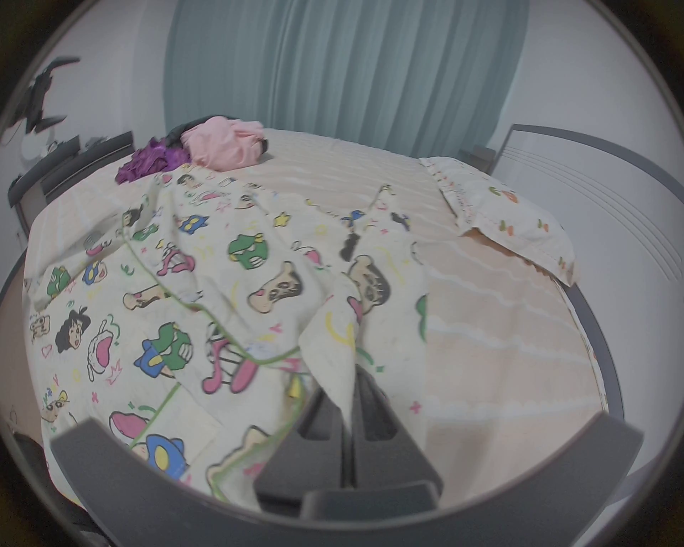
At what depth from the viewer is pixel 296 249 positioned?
0.594 feet

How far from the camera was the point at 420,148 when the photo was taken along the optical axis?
1.159 metres

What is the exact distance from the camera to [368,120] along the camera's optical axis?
1.084 m

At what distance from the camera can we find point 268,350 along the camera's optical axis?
0.104 m

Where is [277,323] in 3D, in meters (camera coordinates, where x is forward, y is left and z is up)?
(0.121, 0.044, -0.034)

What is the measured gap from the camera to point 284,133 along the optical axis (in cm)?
85.6

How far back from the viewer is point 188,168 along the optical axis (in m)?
0.284

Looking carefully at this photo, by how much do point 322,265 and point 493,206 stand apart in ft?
1.209

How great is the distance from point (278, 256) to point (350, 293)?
94mm

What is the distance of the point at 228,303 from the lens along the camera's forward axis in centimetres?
12.5

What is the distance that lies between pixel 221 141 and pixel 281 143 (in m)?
0.402

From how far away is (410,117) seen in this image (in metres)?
1.005

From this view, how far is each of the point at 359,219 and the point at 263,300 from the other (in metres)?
0.153

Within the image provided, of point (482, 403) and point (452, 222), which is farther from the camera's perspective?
point (452, 222)

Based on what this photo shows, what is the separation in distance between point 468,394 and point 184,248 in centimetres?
29.7

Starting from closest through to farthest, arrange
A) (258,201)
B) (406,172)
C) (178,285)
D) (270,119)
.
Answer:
(178,285), (258,201), (406,172), (270,119)

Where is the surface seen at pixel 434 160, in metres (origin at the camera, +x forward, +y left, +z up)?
(0.696, -0.419, 0.510)

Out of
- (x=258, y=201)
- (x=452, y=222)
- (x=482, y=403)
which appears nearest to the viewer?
(x=482, y=403)

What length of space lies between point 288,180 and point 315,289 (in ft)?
0.928

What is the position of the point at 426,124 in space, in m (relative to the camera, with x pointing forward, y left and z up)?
(1.018, -0.604, 1.073)

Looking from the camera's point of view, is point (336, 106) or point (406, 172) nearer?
point (406, 172)

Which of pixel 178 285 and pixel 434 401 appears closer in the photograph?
pixel 434 401

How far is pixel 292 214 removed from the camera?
0.692 ft
